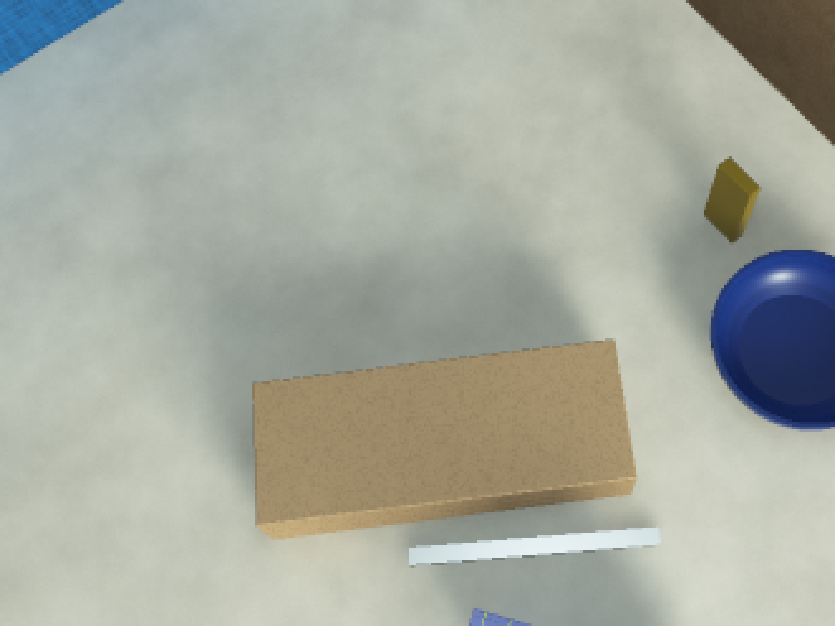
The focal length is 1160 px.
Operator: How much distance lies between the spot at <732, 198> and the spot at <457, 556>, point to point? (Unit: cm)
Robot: approx. 25.0 cm
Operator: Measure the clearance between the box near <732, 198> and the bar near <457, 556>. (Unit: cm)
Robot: approx. 17.6 cm
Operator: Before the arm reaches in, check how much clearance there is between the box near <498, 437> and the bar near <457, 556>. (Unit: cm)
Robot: approx. 1.4 cm
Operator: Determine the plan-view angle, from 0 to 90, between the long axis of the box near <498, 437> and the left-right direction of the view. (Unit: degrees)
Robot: approx. 5°
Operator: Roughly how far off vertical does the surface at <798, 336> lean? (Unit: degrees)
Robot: approx. 90°
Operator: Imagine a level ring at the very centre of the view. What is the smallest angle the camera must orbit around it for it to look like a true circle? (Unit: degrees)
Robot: approx. 20°
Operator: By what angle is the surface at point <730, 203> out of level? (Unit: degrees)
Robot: approx. 90°
